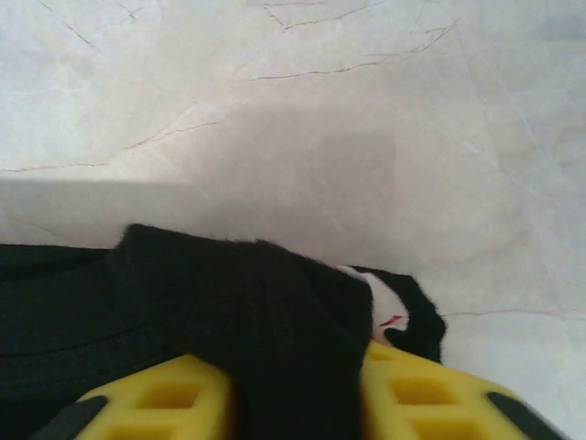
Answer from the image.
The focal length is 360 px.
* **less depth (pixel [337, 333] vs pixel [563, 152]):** Pixel [337, 333]
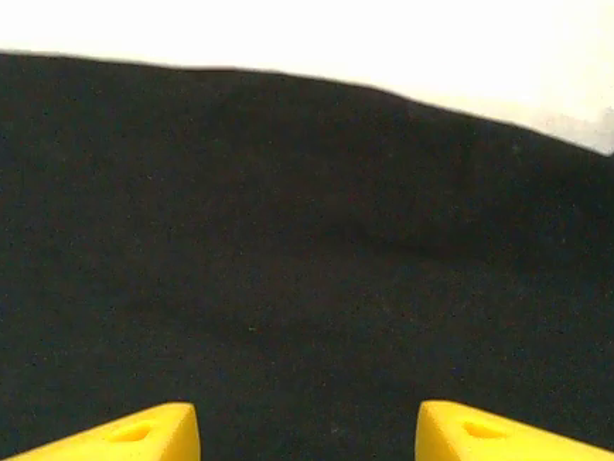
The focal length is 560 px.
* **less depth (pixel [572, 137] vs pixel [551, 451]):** Pixel [551, 451]
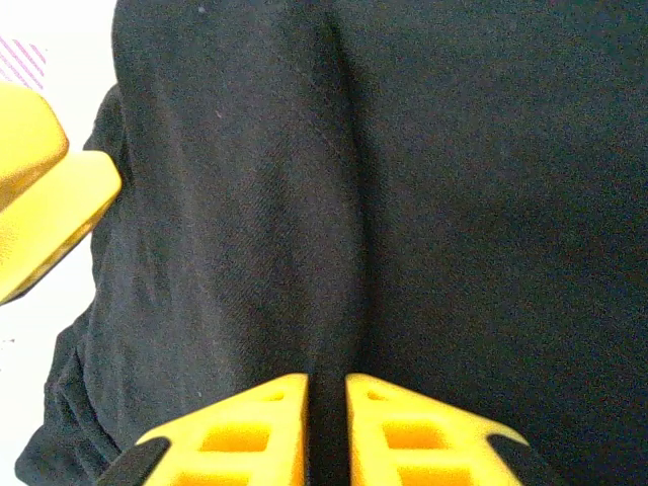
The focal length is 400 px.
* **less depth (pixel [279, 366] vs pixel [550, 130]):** Pixel [550, 130]
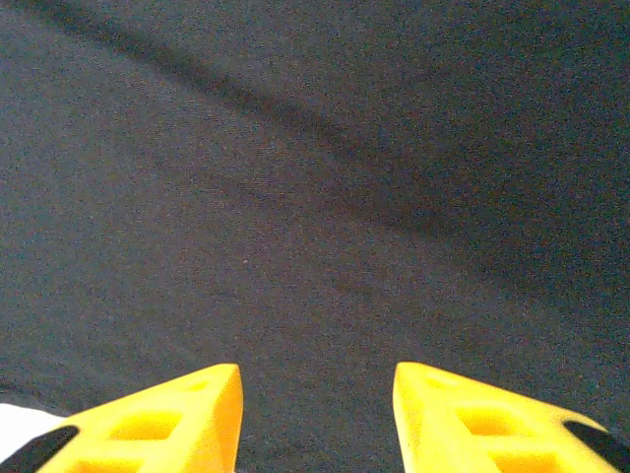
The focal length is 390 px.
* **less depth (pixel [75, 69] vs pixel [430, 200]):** Pixel [430, 200]
